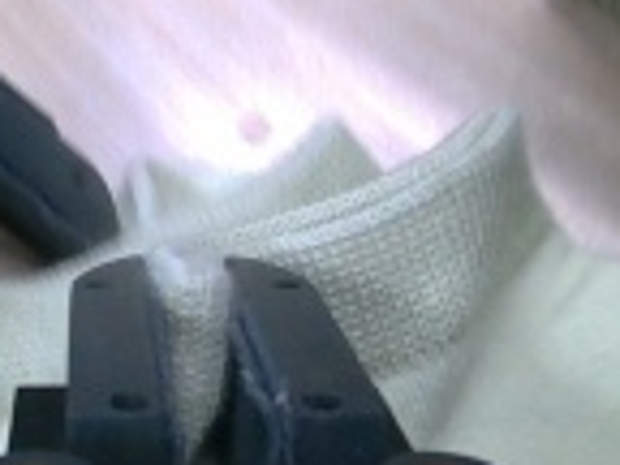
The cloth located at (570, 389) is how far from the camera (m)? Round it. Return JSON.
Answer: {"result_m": 0.11}
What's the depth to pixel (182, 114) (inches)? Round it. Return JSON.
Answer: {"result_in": 6}
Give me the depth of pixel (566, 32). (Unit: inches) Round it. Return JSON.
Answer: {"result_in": 6}
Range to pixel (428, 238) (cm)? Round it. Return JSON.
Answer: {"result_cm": 11}
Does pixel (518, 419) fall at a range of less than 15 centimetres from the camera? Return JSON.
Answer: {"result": true}
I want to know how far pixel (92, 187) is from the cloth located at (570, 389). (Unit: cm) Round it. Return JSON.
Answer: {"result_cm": 7}
